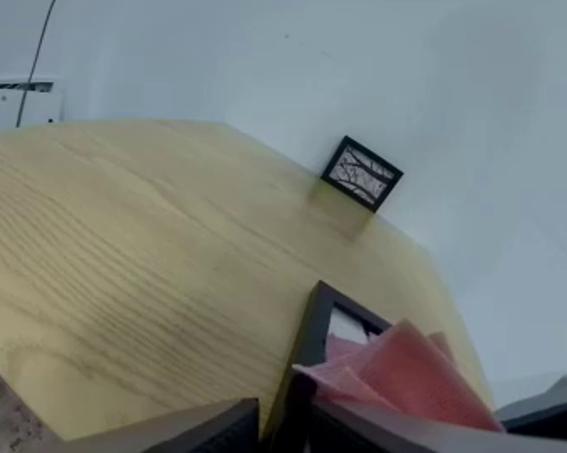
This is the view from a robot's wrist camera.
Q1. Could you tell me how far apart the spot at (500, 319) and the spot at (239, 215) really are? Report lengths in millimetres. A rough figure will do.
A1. 749 millimetres or so.

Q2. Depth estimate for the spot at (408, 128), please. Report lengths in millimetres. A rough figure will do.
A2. It's roughly 498 millimetres from the lens.

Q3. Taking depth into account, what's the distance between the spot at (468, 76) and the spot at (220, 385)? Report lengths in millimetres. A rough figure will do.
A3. 652 millimetres or so.

